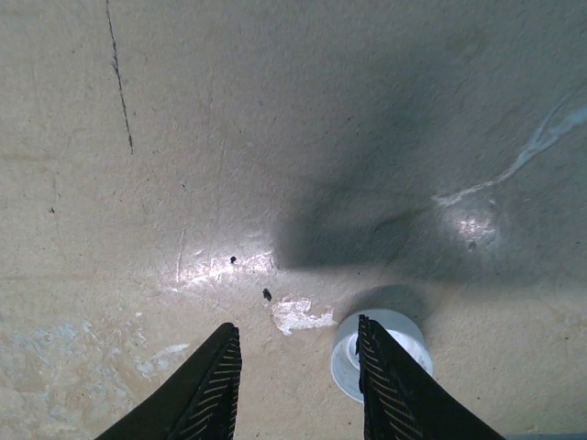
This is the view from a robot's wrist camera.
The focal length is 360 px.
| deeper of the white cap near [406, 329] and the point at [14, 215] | the point at [14, 215] |
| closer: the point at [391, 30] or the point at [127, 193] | the point at [391, 30] |
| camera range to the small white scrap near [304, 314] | 5 inches |
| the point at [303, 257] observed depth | 5 inches |
